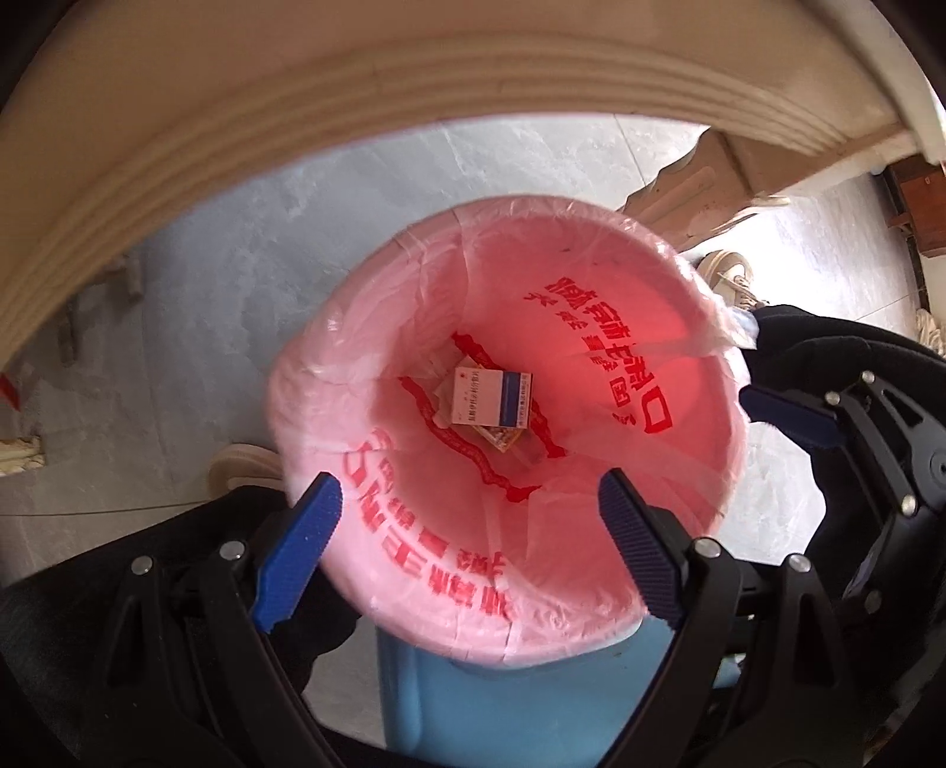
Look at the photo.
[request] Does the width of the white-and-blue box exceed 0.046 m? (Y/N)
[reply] Y
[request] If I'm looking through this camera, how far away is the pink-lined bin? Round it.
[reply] 0.18 m
